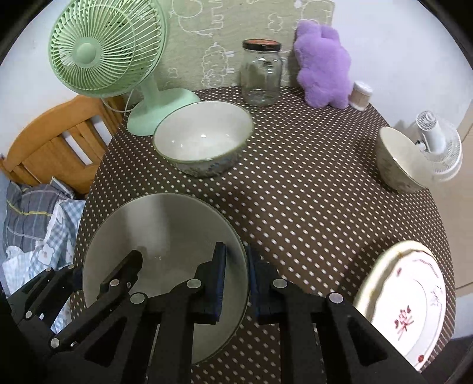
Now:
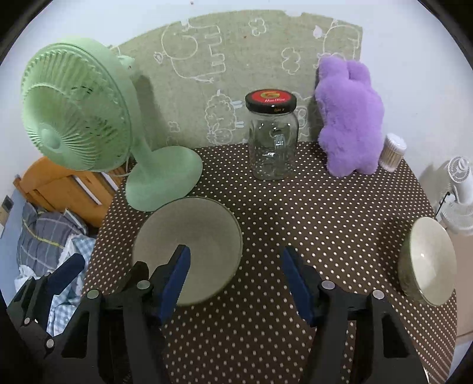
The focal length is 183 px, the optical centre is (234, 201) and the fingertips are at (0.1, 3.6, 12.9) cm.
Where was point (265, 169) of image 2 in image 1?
[255, 98]
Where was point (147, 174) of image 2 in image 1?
[149, 107]
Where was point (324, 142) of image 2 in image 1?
[302, 80]
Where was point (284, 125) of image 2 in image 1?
[272, 60]
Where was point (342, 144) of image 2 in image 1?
[317, 81]
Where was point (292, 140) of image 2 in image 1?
[278, 74]
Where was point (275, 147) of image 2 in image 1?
[266, 75]
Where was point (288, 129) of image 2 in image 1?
[275, 64]
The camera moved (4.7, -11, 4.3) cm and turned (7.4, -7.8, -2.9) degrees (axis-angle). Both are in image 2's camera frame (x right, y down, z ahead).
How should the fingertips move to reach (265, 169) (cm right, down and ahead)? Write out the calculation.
Match in image 1: (255, 98)
Lens distortion: too large to triangulate
Depth by eye ≈ 27.8 cm
Right of the camera ≈ 4.8 cm
Down from the camera ≈ -5.1 cm
Offset = (right, down, depth) - fingertips = (4.8, -5.1, 27.8) - (0.1, 3.6, 12.9) = (4.7, -8.7, 14.9) cm
Between the fingers? no
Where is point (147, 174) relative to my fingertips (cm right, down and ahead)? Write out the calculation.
Match in image 1: (149, 107)
Lens distortion: too large to triangulate
Depth by eye ≈ 31.4 cm
Right of the camera ≈ -16.6 cm
Down from the camera ≈ -5.1 cm
Offset = (right, down, depth) - fingertips = (-16.6, -5.1, 31.4) - (0.1, 3.6, 12.9) = (-16.7, -8.7, 18.5) cm
Between the fingers? no
